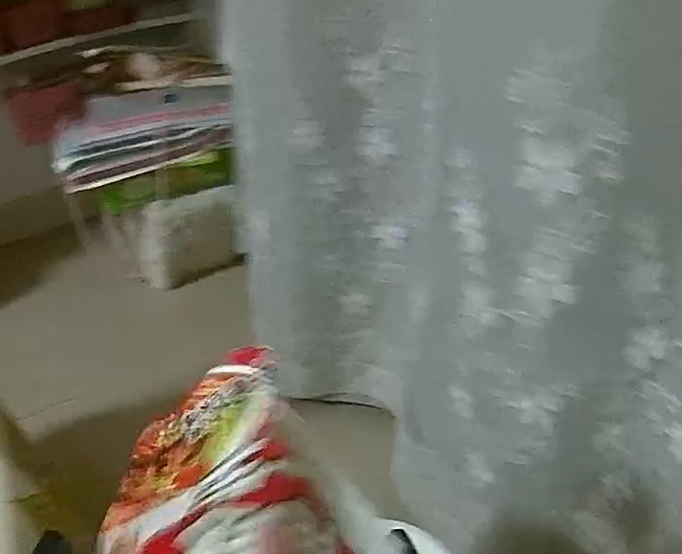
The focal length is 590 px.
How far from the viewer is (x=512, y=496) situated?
1.492ft

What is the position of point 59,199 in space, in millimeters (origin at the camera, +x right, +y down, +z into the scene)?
(-635, -200, 1251)

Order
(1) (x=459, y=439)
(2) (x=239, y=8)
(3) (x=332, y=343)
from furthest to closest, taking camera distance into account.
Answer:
(3) (x=332, y=343) > (2) (x=239, y=8) > (1) (x=459, y=439)

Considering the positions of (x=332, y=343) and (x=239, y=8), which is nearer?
(x=239, y=8)

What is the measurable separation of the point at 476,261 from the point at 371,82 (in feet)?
0.72

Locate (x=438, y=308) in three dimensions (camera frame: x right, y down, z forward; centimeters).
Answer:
(7.7, 2.3, 46.3)

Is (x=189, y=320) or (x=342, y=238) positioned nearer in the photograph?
(x=342, y=238)

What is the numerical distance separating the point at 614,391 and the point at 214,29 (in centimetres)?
91.8

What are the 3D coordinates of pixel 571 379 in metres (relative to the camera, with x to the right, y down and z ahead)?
(0.163, 0.064, 0.388)

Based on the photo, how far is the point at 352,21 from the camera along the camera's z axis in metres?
0.50

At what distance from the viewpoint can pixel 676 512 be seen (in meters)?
0.32

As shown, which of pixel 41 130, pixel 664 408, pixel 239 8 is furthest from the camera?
pixel 41 130

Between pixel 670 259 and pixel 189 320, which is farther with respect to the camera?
pixel 189 320

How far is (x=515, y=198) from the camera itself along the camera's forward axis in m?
0.35

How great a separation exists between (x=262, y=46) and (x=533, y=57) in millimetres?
299

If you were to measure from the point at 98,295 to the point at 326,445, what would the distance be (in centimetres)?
56.3

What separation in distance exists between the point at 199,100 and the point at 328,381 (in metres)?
0.53

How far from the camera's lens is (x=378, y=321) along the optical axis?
666 mm

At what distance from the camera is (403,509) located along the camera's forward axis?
1.971 ft

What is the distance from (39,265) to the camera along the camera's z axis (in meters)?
1.12

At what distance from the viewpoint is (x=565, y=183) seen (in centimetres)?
32.4

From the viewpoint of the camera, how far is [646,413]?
1.316 ft

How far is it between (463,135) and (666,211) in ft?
0.46
